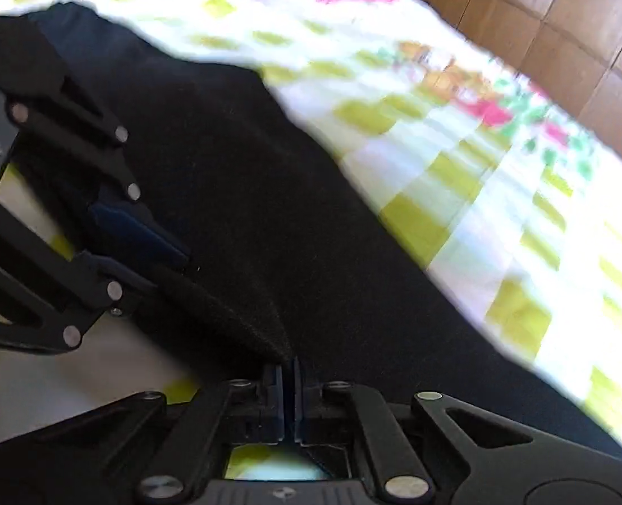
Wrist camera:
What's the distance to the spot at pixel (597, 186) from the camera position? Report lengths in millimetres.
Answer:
Roughly 580 millimetres.
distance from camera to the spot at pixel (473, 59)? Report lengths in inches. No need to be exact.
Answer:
Roughly 36 inches.
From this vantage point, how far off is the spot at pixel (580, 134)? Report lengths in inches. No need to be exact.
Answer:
Roughly 34 inches.
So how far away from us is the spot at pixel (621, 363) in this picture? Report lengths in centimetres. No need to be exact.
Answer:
Roughly 28 centimetres.
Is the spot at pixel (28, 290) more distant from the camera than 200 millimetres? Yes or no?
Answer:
No.
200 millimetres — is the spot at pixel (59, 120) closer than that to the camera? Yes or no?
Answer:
Yes.
